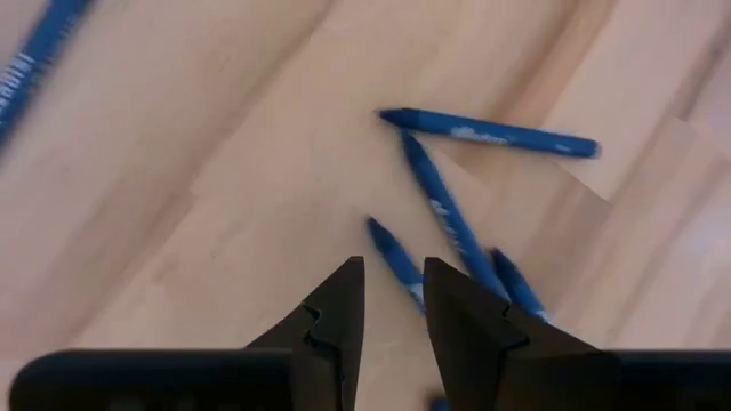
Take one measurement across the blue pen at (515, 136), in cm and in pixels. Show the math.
Actual size ≈ 8.8 cm
Edge pixels: (379, 113), (599, 151)
Size in the image = √((599 − 379)² + (151 − 113)²) = 223 px
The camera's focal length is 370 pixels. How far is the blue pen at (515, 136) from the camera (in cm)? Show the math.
Distance from the camera = focal length × actual size / size in the image = 370 × 8.8 / 223 = 14.6 cm
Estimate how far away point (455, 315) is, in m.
0.080
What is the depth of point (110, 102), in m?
0.123
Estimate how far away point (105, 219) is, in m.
0.120
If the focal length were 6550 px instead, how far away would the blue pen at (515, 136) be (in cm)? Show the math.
Distance from the camera = focal length × actual size / size in the image = 6550 × 8.8 / 223 = 258.5 cm
